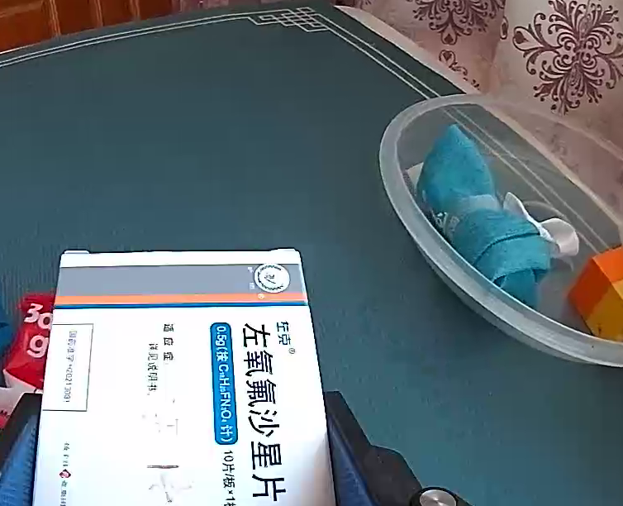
Out of the spot at pixel (206, 45) and the spot at pixel (97, 412), which is closer in?

spot at pixel (97, 412)

How far into the scene is the spot at pixel (533, 231), counting from the camera in inches?

9.3

Which one is less deep in the scene, the spot at pixel (210, 393) or the spot at pixel (266, 132)?

spot at pixel (210, 393)

Say whether the spot at pixel (166, 38) sits closer to the lens than the spot at pixel (147, 102) does.

nope

